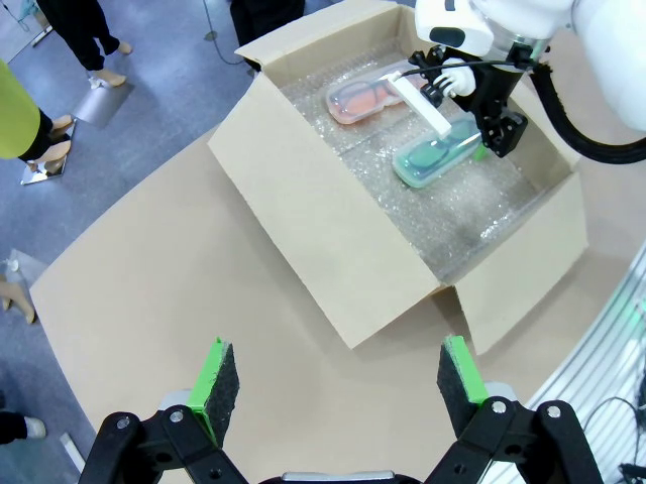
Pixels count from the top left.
Q1. The tan table at (152, 304) or the spot at pixel (559, 55), farther from camera?
(A) the tan table at (152, 304)
(B) the spot at pixel (559, 55)
A1. B

Q2. The spot at pixel (542, 220) or the spot at pixel (458, 110), farther from camera?
(A) the spot at pixel (458, 110)
(B) the spot at pixel (542, 220)
A2. A

Q3. The spot at pixel (530, 102) or the spot at pixel (95, 153), farther from camera?
(A) the spot at pixel (530, 102)
(B) the spot at pixel (95, 153)
A3. B

